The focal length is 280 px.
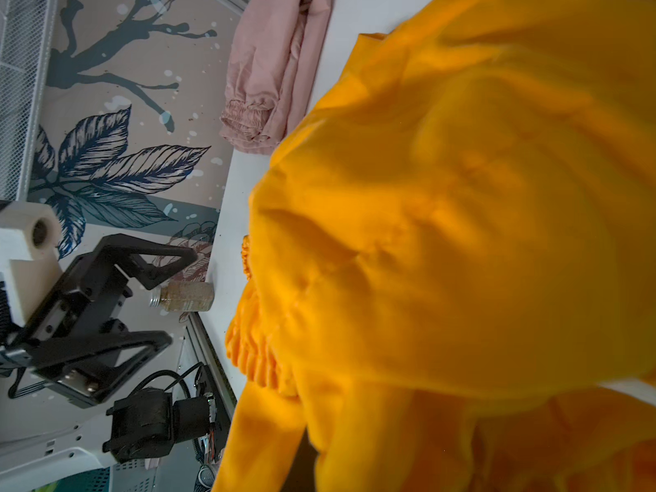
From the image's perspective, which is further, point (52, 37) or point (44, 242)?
point (52, 37)

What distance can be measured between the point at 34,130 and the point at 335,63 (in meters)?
0.556

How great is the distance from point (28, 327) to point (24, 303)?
0.018m

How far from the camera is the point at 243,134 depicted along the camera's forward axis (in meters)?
0.571

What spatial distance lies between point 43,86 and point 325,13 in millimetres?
510

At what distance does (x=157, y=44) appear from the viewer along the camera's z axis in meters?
0.610

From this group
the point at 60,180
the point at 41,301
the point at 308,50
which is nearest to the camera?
the point at 41,301

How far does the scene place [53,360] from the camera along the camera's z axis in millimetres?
208

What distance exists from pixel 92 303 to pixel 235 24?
2.207ft

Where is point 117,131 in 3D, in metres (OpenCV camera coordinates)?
(-0.440, -0.226, 0.614)

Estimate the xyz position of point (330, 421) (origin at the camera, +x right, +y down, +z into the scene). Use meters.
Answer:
(0.001, 0.042, 0.072)

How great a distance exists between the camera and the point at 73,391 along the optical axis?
22.6 centimetres

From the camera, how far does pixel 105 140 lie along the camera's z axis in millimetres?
608

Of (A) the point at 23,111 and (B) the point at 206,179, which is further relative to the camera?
(B) the point at 206,179

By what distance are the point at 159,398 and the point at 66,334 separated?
0.285m

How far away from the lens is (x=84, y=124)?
58.7cm

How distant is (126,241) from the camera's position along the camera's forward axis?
0.296m

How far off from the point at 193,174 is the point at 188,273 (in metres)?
0.241

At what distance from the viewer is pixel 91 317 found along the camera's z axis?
269mm

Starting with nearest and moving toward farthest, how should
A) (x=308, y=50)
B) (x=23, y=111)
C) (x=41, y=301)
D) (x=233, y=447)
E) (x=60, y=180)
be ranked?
1. (x=233, y=447)
2. (x=41, y=301)
3. (x=308, y=50)
4. (x=23, y=111)
5. (x=60, y=180)

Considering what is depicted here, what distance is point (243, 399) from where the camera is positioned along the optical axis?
112mm

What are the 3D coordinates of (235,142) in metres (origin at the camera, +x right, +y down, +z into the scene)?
(-0.194, -0.206, 0.603)

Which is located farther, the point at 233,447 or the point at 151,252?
the point at 151,252
